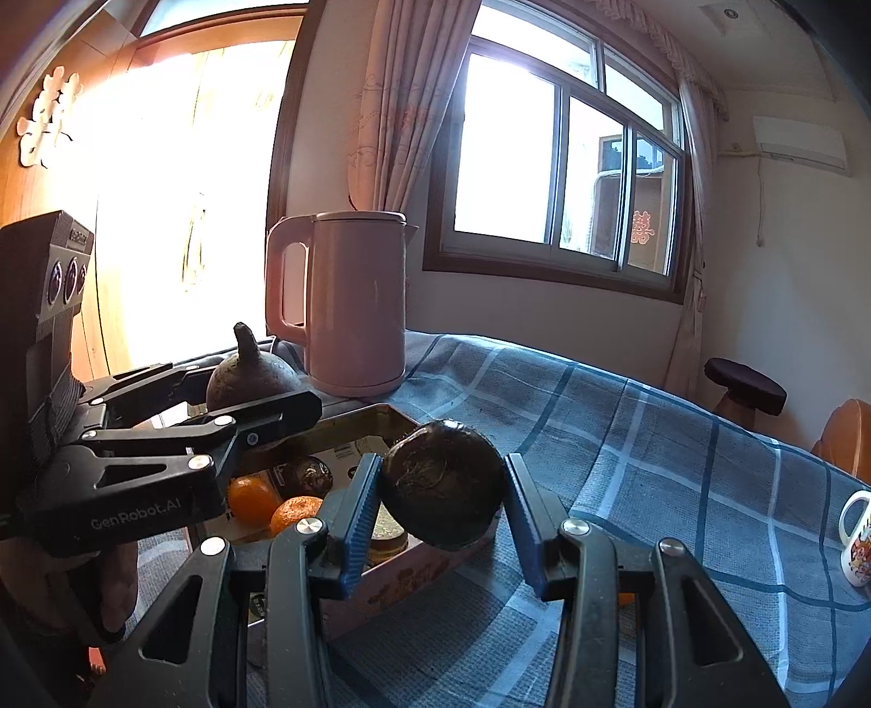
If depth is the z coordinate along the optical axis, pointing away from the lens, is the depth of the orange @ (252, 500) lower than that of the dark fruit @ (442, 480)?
No
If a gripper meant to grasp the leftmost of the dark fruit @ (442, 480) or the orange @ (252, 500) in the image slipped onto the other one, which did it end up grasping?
The dark fruit
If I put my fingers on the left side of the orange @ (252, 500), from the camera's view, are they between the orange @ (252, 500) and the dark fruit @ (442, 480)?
No
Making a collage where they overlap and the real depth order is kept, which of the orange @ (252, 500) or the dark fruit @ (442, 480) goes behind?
The orange
